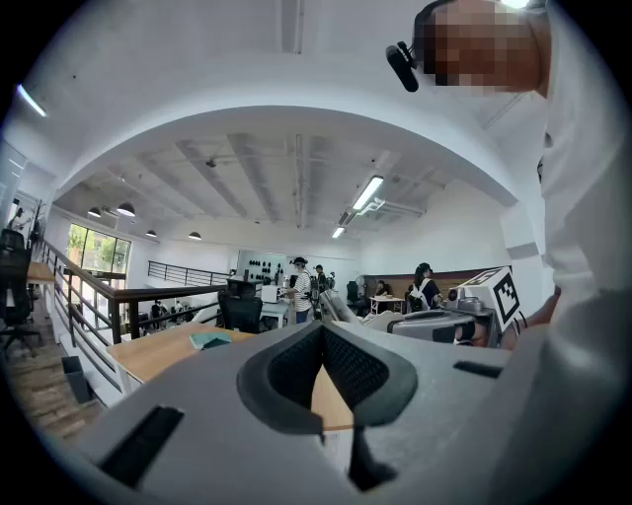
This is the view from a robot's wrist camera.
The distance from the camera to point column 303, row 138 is 7.0 feet.
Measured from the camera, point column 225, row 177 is 11.8 feet away.
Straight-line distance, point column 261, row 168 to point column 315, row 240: 12.4 feet.
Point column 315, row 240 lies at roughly 21.1 feet from the camera.
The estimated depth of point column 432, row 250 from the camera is 8.8 feet.
